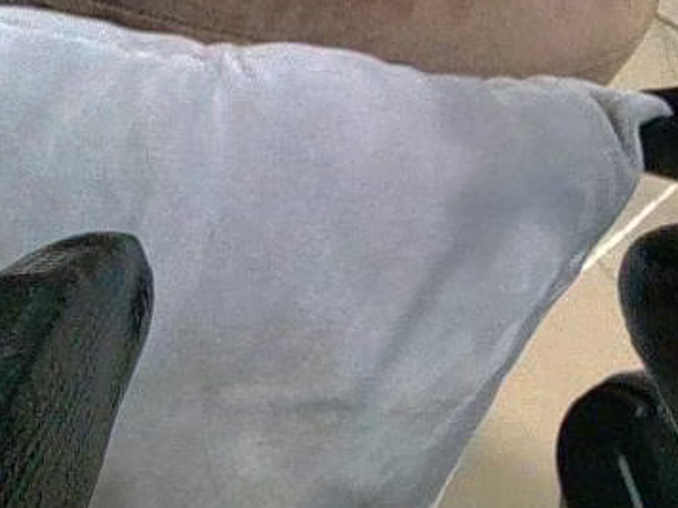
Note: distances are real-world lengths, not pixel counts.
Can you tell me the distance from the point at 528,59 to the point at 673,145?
0.102m

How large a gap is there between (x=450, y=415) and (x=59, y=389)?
0.205m

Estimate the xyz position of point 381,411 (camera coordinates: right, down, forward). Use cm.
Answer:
(1.3, 4.9, 25.0)

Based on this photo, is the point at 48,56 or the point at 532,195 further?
the point at 532,195

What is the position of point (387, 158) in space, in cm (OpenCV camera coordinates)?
(1.5, -2.9, 24.0)

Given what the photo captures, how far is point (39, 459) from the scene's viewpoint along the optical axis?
71 millimetres

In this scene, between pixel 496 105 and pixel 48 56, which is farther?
pixel 496 105

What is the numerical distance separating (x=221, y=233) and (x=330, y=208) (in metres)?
0.034

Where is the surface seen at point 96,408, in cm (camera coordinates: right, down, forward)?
(-2.7, 1.7, 8.7)

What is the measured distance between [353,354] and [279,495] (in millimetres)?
52

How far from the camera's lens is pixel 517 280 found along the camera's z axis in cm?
26.4

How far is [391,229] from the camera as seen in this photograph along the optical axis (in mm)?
240

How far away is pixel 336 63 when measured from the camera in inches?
9.43

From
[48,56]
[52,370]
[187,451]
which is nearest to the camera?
[52,370]

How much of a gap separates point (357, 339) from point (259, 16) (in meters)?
0.123

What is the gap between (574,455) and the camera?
40.7 cm

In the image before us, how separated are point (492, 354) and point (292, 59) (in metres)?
0.117

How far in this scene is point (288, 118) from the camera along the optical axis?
0.739 ft

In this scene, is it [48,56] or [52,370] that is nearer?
[52,370]

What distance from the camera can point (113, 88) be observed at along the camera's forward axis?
206 mm

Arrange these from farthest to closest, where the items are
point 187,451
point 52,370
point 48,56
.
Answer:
1. point 187,451
2. point 48,56
3. point 52,370

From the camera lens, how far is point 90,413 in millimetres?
84

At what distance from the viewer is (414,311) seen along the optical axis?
247 mm
